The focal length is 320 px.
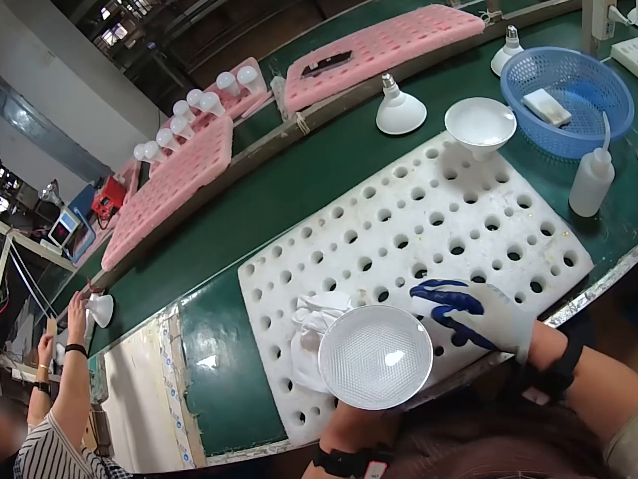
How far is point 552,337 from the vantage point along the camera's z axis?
0.856ft

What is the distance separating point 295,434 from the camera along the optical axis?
43.3 cm

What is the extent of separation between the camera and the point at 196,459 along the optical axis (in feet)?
1.73

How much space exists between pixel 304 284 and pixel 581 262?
0.46 m

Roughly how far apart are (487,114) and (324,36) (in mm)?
825

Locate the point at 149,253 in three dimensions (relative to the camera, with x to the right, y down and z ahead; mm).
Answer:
(-527, 41, 887)

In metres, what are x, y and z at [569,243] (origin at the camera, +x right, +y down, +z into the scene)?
(0.375, 0.007, 0.370)

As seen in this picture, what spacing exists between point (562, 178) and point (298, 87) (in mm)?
645

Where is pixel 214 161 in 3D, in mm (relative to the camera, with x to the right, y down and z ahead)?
(-257, -188, 733)

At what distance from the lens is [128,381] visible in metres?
0.71

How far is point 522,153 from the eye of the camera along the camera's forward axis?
0.51 m

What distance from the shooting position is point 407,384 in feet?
0.91

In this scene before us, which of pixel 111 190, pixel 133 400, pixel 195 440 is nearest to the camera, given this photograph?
pixel 195 440

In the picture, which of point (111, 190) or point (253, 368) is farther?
point (111, 190)

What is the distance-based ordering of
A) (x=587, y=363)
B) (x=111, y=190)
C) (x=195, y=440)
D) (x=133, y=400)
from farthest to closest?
(x=111, y=190)
(x=133, y=400)
(x=195, y=440)
(x=587, y=363)

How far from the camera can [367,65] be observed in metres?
0.67

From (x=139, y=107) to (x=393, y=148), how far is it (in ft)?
6.96

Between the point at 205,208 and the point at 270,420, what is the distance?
0.58 meters

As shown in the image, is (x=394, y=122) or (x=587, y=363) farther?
(x=394, y=122)

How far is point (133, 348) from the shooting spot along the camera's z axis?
76.0 cm

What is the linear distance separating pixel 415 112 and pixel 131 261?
944 millimetres

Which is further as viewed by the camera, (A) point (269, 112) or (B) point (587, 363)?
(A) point (269, 112)

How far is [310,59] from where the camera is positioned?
0.89m
